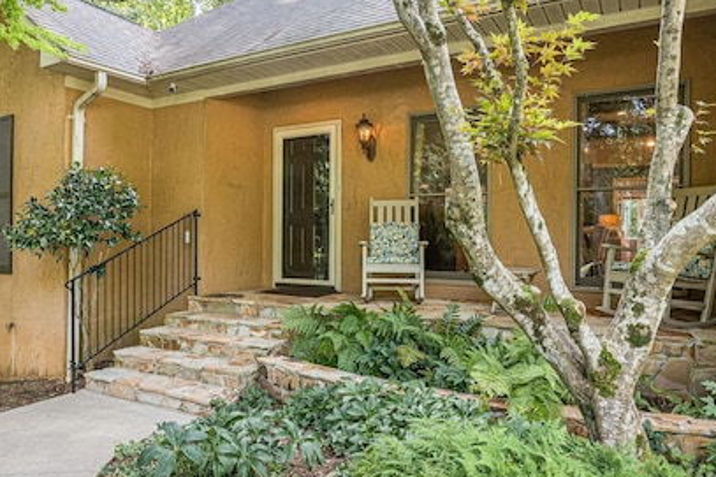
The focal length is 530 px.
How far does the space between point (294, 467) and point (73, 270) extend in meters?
3.31

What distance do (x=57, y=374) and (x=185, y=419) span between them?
2.24 metres

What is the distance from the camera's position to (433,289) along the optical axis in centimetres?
566

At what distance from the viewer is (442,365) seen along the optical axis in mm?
3739

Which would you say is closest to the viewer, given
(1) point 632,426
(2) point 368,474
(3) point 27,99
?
(2) point 368,474

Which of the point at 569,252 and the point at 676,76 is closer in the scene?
the point at 676,76

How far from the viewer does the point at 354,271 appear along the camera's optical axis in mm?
6092

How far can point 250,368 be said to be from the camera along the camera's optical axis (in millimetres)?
4110

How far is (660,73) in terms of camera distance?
8.99 ft

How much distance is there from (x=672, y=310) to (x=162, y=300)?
4.84 metres

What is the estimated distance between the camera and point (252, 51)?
503 cm

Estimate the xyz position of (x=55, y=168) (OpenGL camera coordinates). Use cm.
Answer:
(-311, 72, -514)

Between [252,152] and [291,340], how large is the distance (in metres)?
2.84

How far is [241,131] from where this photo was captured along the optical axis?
6260 mm

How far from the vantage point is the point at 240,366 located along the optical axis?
417 cm

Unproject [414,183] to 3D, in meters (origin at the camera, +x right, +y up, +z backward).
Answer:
(0.57, 0.58, -5.84)

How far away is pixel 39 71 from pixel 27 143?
78 centimetres

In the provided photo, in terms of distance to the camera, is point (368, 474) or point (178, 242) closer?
point (368, 474)

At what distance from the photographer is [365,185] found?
6.04 meters

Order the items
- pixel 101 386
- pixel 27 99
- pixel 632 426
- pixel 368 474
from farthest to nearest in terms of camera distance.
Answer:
1. pixel 27 99
2. pixel 101 386
3. pixel 632 426
4. pixel 368 474

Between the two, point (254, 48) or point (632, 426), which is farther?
point (254, 48)

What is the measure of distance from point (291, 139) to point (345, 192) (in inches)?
40.8

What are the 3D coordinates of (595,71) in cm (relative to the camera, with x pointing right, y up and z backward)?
(205, 147, -500)
